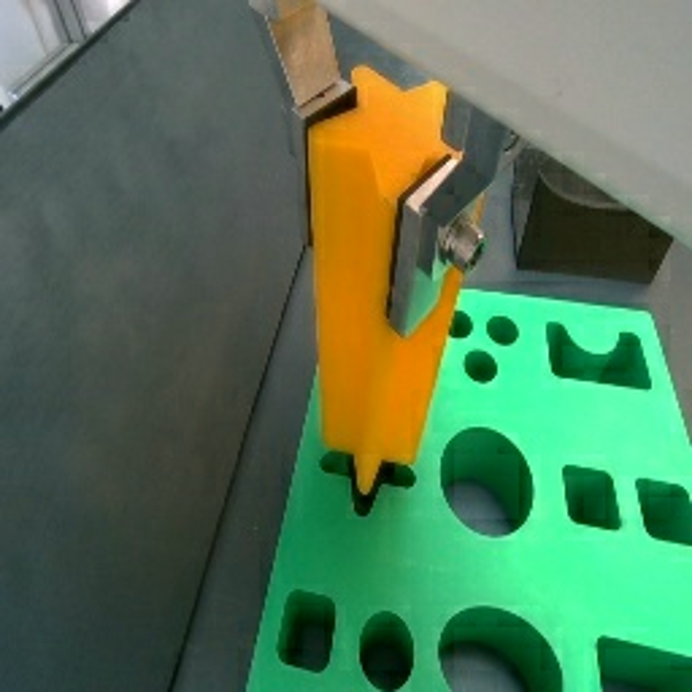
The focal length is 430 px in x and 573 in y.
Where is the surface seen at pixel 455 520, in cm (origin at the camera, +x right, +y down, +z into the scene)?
(6.5, 7.1, 23.4)

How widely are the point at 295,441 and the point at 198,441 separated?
72mm

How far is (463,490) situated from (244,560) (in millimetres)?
151

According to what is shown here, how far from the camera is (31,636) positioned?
0.661ft

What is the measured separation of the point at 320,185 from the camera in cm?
13.5

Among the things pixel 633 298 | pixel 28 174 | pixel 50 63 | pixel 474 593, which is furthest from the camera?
pixel 50 63

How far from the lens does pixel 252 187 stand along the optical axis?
0.396 m

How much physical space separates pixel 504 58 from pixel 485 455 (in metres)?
0.231

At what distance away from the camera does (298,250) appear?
1.383 feet

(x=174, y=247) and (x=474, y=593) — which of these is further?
(x=174, y=247)

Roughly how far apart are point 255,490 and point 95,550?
105 mm

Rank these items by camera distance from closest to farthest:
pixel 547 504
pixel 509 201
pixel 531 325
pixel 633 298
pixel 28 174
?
pixel 547 504
pixel 28 174
pixel 531 325
pixel 633 298
pixel 509 201

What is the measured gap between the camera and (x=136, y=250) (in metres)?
0.295

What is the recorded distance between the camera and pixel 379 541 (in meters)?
0.230

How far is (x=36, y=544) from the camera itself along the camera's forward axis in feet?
0.697

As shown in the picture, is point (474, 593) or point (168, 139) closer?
point (474, 593)

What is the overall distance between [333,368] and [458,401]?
0.401 ft

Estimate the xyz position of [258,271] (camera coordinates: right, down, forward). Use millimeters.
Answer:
(-70, -51, 374)

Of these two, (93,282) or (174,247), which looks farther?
(174,247)

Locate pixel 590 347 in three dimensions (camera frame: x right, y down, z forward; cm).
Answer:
(17.3, -0.1, 28.8)

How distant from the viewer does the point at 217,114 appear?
38.6cm

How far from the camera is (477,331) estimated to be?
0.988 feet

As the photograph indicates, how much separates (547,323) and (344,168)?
0.751 ft
